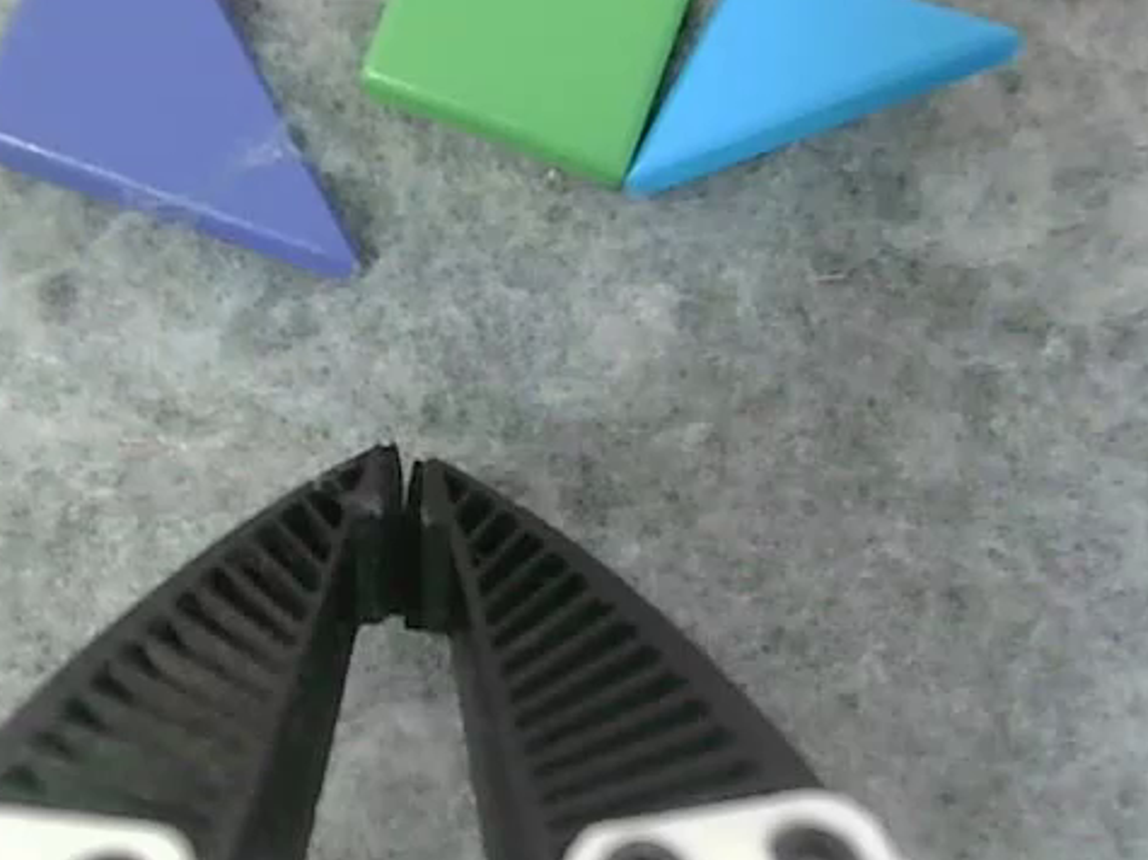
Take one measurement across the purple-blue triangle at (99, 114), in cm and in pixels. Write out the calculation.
Actual size ~ 3.2 cm
Edge pixels: (5, 166), (241, 38)
Size in the image = sqrt((241 - 5)**2 + (166 - 38)**2) = 268 px
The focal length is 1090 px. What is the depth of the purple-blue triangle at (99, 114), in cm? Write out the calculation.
Depth = focal length * actual size / size in the image = 1090 * 3.2 / 268 = 13.0 cm
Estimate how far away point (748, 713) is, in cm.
8.7
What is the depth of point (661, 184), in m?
0.133
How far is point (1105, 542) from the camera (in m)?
0.134
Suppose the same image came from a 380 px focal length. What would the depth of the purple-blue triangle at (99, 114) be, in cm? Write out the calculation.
Depth = focal length * actual size / size in the image = 380 * 3.2 / 268 = 4.5 cm
